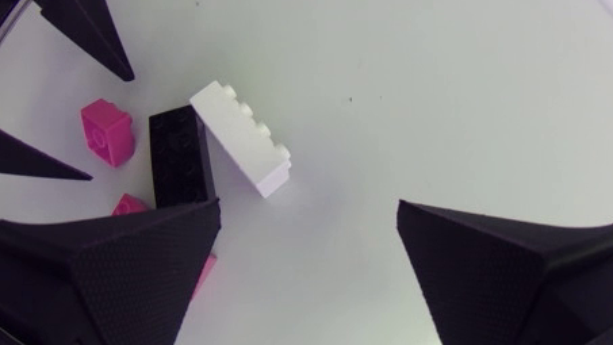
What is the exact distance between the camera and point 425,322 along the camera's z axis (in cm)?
15.5

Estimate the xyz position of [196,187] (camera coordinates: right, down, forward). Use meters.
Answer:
(-0.058, 0.009, 0.157)

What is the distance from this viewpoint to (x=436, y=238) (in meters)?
0.087

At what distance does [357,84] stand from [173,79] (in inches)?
5.09

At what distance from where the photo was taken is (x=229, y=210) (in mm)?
174

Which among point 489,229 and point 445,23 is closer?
point 489,229

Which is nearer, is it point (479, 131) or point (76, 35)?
point (76, 35)

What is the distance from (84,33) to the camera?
0.117 meters

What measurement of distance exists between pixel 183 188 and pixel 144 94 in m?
0.089

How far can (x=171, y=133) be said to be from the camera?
166 millimetres

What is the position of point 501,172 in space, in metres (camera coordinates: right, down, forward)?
(0.131, 0.004, 0.178)

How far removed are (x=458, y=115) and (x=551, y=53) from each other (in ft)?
0.485

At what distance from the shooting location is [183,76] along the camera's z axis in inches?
7.80

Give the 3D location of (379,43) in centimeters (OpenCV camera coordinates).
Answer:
(5.3, -9.2, 20.5)

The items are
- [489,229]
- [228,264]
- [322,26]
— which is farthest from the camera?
[322,26]

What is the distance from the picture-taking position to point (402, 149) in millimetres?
183

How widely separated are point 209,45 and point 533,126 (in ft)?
0.837

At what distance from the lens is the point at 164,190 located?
0.157 m

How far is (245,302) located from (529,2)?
37.4 cm

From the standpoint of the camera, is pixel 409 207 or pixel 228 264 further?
pixel 228 264

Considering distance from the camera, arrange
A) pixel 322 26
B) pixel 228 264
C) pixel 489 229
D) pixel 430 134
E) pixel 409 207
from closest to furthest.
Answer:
pixel 489 229 < pixel 409 207 < pixel 228 264 < pixel 430 134 < pixel 322 26

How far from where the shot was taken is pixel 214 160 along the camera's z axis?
0.182m

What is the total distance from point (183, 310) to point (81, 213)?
141 mm
